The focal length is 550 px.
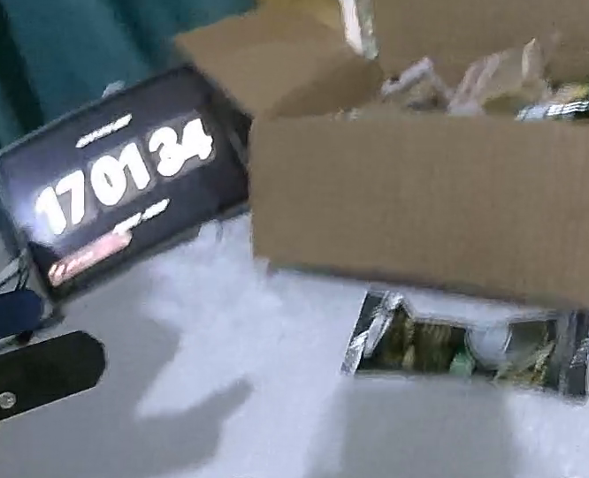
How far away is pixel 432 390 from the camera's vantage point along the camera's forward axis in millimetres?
302

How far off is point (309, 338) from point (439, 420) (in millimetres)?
120

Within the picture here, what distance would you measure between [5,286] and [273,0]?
0.433m

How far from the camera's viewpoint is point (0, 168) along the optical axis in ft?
1.698

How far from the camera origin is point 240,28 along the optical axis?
1.597 ft

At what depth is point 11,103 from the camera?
2.083 feet

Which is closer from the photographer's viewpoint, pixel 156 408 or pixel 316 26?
pixel 156 408

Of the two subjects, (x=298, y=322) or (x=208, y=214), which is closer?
(x=298, y=322)

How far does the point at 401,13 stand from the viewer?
1.802 feet

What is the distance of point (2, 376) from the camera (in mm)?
142

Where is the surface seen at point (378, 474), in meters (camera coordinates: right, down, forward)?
(0.041, 0.120, 0.260)

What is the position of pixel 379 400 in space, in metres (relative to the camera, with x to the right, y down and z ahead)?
(0.049, 0.094, 0.307)

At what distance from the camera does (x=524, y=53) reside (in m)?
0.399

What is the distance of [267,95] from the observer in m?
0.445

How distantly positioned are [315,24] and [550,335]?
1.386 feet

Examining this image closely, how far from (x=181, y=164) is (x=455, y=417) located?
393 millimetres

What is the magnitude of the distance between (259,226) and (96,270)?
206 millimetres

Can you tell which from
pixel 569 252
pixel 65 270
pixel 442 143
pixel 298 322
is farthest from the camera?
pixel 65 270

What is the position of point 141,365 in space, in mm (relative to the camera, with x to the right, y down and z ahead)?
(-118, 90, 396)

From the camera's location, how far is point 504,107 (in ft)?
1.265

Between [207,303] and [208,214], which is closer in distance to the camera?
[207,303]

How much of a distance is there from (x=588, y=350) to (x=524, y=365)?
4.0 centimetres

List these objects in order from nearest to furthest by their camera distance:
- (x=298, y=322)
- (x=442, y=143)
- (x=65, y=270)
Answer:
(x=442, y=143) → (x=298, y=322) → (x=65, y=270)
